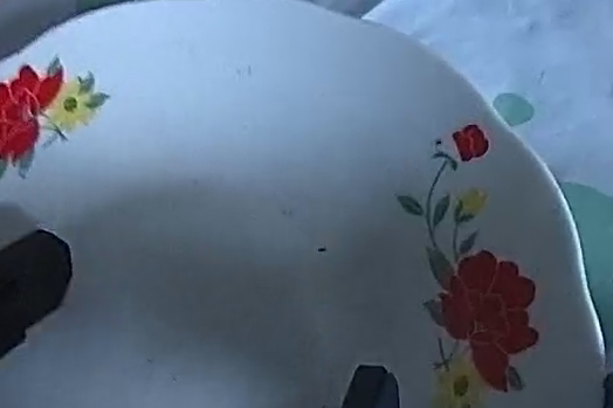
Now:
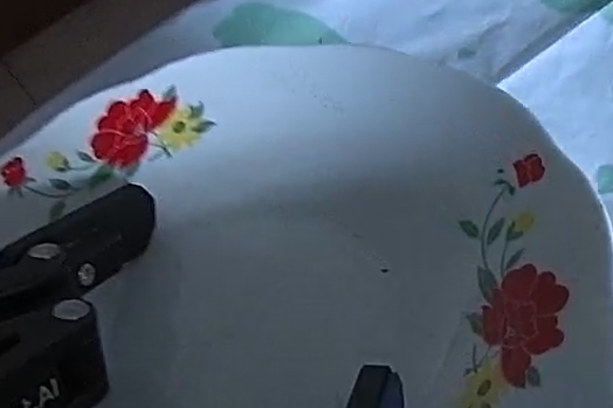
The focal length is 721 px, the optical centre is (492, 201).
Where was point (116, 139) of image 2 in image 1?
moved
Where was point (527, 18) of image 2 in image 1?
out of view
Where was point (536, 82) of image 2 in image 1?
out of view
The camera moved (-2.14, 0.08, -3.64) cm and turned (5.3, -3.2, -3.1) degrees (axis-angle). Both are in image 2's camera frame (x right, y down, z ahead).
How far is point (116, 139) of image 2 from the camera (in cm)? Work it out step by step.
Same point in image 1: it moved, so can't triangulate
Depth by eye ≈ 18.2 cm
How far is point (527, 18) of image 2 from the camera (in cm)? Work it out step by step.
Same point in image 1: out of view, so can't triangulate
Depth by eye ≈ 28.2 cm
